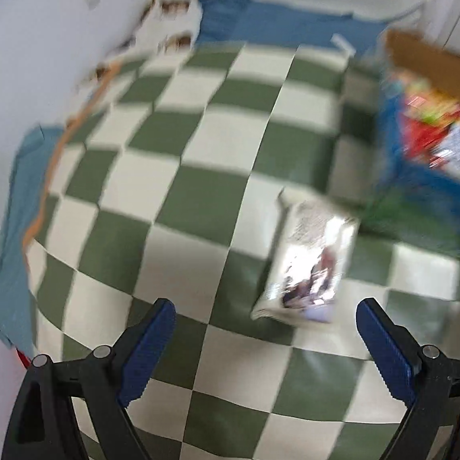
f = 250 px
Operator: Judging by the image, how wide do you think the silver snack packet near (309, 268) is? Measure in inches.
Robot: Roughly 2.7 inches.
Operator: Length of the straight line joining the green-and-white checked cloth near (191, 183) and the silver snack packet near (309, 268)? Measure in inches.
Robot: Roughly 5.6 inches.
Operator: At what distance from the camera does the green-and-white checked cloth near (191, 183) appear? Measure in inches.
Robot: Roughly 9.5 inches.
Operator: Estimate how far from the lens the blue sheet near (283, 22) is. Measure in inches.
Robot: Roughly 35.4 inches.
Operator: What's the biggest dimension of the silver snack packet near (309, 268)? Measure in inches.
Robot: Roughly 4.4 inches.
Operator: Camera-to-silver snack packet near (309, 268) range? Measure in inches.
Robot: Roughly 8.2 inches.
